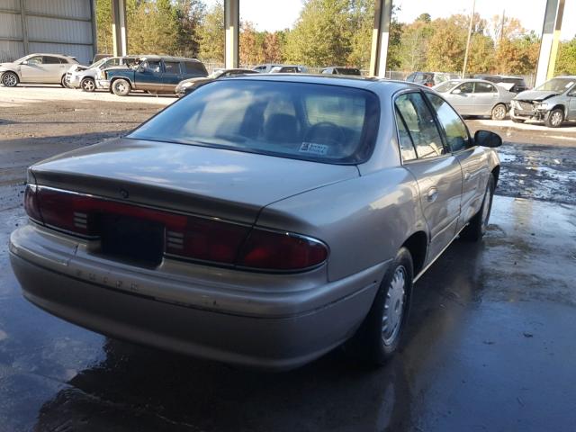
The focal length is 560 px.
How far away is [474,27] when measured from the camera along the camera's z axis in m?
64.9

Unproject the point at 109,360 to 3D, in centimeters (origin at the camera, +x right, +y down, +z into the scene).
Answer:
(-102, 82, 317)

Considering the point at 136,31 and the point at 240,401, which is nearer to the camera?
the point at 240,401

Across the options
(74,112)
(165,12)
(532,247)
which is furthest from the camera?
(165,12)

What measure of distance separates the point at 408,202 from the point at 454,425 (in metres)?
1.17

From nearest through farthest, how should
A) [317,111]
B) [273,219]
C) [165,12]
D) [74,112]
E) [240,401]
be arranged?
[273,219], [240,401], [317,111], [74,112], [165,12]

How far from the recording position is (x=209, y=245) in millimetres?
2357

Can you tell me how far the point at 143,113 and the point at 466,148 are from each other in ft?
49.5

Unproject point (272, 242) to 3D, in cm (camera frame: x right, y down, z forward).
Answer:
(-7, 11, 230)

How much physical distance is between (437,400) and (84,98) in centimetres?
2350

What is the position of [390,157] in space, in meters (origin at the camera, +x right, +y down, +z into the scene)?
(0.58, -0.34, 3.17)

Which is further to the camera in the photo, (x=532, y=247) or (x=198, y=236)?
(x=532, y=247)

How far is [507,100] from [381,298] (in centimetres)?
2147

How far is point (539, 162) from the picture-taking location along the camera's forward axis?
38.2 ft

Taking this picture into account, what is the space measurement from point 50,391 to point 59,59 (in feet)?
101

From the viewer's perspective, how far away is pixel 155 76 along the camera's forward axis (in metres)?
26.3

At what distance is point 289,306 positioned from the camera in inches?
88.8

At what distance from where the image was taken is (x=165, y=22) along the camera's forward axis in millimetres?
57406

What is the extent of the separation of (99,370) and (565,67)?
184ft

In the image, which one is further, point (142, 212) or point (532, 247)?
point (532, 247)

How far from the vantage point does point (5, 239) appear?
506cm

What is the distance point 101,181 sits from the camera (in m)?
2.54

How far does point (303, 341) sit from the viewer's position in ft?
7.75
